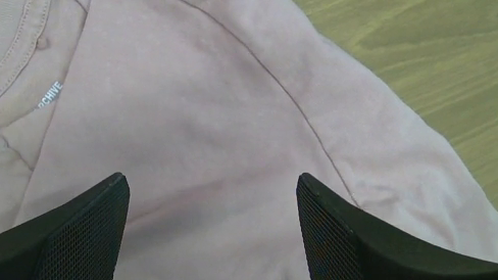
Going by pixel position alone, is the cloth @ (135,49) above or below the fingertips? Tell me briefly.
In the image, the cloth @ (135,49) is above the fingertips.
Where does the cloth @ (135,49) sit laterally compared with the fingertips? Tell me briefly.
That's 42 millimeters left.
